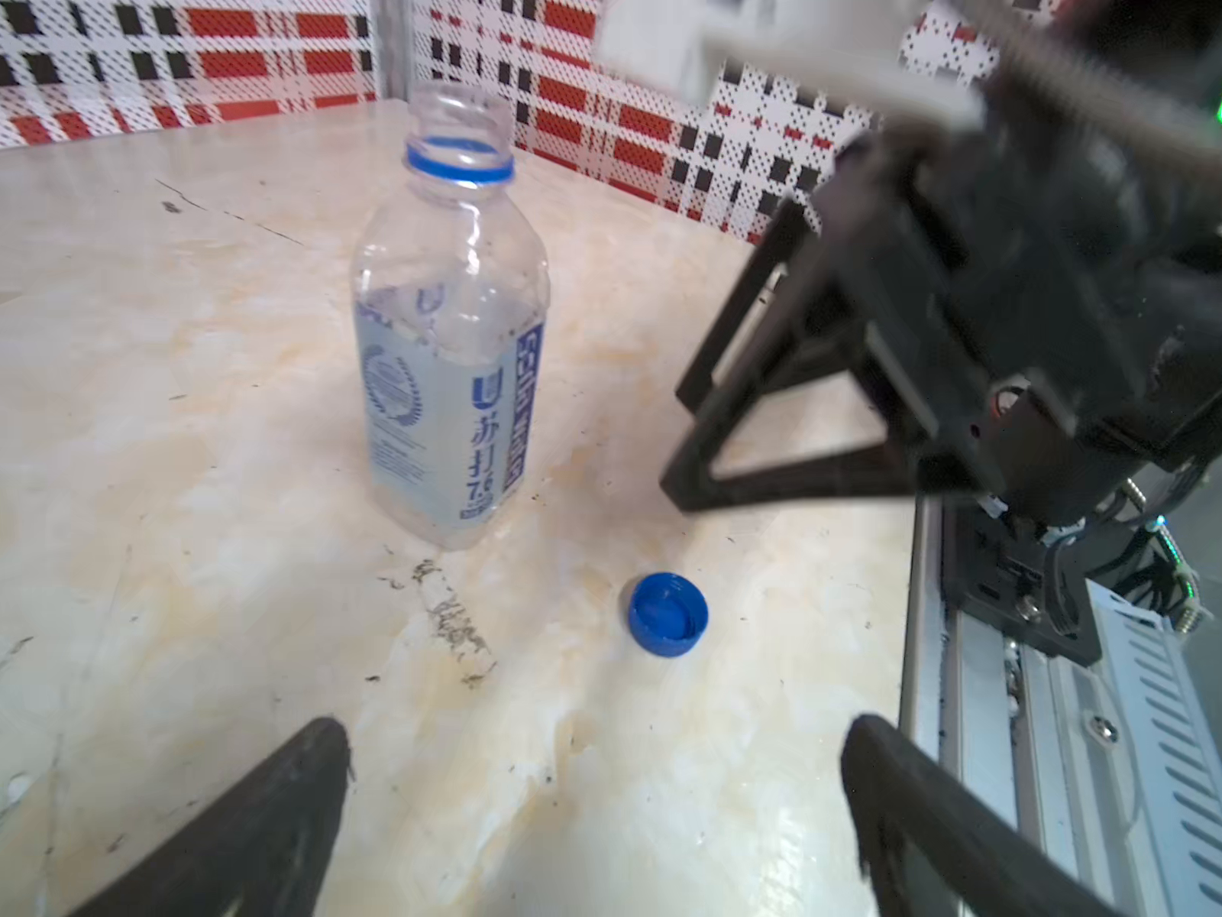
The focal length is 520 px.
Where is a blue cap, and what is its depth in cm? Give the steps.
Location: (668, 606)
Opposite edges: (644, 648), (687, 581)
Apparent size = √((687 − 644)² + (648 − 581)²) = 80 px
Physical size ≈ 3.4 cm
Depth = focal length × physical size / apparent size = 520 × 3.4 / 80 = 22.1 cm
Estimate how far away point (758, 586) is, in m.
0.244
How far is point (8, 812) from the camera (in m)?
0.145
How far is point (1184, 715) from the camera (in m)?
0.238
